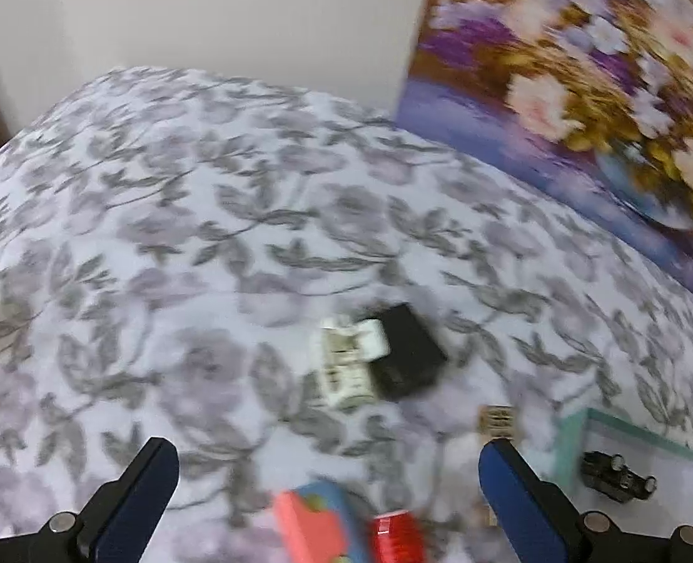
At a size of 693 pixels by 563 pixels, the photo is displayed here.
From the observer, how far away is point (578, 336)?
0.960ft

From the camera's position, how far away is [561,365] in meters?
0.275

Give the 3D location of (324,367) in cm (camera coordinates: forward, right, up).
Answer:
(24.1, -1.4, -5.5)

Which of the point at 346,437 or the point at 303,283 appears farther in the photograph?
the point at 303,283

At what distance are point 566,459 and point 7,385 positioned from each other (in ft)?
1.361

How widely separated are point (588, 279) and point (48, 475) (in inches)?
19.38

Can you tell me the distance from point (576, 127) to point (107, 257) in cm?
47.9

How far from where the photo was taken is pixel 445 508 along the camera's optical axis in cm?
20.3

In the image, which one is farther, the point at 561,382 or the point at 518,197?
the point at 518,197

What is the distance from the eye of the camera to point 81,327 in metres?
0.239

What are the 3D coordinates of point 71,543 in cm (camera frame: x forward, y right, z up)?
(5.0, -5.7, -5.2)

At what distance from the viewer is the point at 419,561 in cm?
16.8

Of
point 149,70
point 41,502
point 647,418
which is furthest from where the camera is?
point 149,70

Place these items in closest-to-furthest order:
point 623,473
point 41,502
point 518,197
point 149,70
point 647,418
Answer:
point 41,502 < point 623,473 < point 647,418 < point 518,197 < point 149,70

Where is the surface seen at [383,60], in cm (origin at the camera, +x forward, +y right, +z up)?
(41.5, 4.7, 27.3)

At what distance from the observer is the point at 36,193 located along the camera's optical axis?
317 millimetres

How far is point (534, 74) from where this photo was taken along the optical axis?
1.084 feet

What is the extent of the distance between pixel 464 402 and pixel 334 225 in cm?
17.6

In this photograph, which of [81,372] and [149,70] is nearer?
[81,372]

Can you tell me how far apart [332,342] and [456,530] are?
143mm

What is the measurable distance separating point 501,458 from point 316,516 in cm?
12.7

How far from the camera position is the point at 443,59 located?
0.361 metres

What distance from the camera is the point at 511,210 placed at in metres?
0.374
